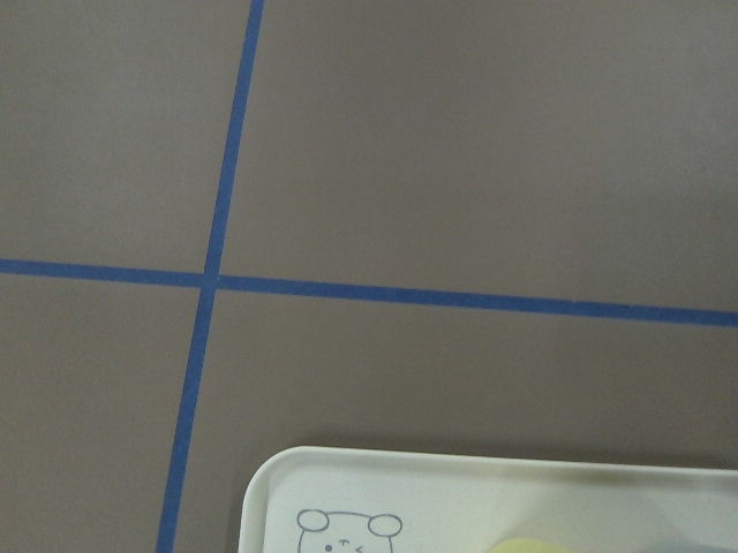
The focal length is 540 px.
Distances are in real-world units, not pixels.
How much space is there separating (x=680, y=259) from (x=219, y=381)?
0.30 m

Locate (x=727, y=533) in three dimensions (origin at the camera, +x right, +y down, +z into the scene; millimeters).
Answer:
(198, 141, 294)

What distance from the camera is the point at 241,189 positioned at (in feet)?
1.20

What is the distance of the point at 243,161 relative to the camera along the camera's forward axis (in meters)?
0.37

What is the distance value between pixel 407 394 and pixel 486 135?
0.18 metres

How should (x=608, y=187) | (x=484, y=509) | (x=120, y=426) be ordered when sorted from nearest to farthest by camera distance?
(x=484, y=509)
(x=120, y=426)
(x=608, y=187)

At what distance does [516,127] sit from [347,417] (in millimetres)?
225

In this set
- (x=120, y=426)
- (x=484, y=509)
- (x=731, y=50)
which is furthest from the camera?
(x=731, y=50)

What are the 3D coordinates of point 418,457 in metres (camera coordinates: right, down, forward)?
(0.028, 0.102, 0.306)

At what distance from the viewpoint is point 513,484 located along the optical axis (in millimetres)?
306

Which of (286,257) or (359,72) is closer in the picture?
(286,257)

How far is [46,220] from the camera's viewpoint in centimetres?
36.3

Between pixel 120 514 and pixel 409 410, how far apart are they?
0.18 m

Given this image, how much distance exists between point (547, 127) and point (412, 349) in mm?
180

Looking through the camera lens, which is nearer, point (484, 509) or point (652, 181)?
point (484, 509)

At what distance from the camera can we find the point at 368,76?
0.39 metres

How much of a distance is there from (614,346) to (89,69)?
0.41 metres

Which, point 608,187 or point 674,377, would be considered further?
point 608,187

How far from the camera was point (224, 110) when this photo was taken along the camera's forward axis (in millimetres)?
381

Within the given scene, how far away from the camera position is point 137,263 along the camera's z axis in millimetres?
353

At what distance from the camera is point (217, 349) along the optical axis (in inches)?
13.24

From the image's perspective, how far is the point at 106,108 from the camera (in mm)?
385

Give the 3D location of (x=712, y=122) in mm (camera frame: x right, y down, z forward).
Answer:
(235, -108, 366)
